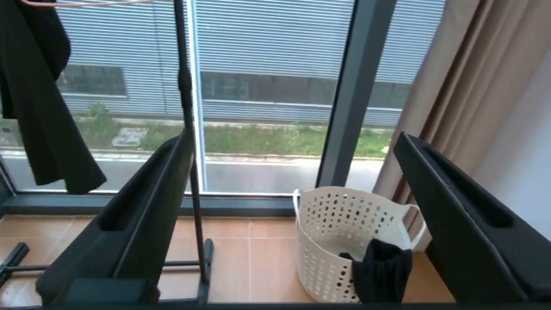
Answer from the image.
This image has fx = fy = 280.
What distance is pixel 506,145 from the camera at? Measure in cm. 101.0 cm
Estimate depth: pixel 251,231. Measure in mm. 1350 mm
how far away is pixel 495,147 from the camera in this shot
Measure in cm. 104.6 cm
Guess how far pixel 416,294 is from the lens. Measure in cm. 112.9 cm
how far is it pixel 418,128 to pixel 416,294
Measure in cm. 67.9 cm
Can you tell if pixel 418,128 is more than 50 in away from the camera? no
